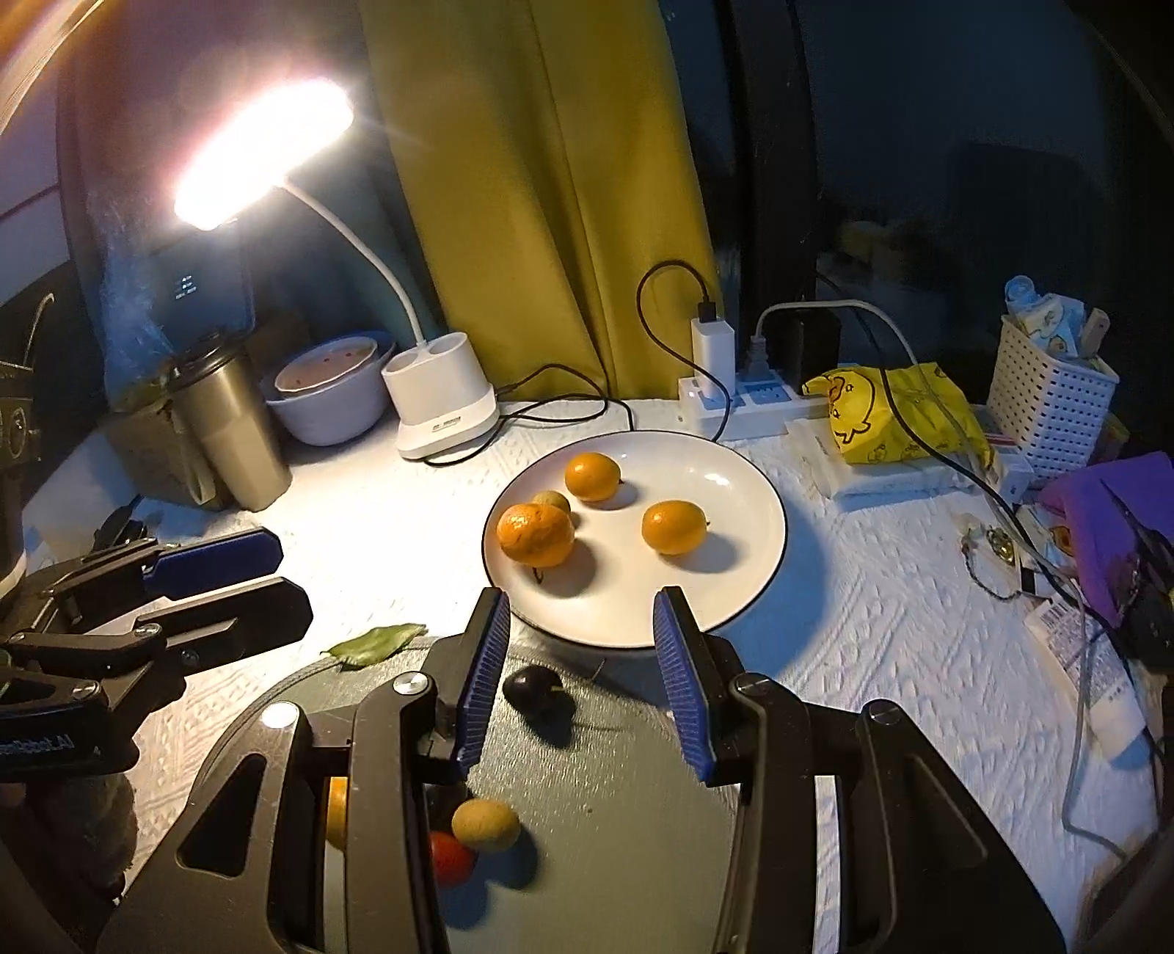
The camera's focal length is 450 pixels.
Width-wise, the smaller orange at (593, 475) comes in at 1.4 inches.
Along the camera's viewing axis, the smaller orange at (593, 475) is 11.7 inches out.
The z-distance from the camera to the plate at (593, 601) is 9.7 inches.
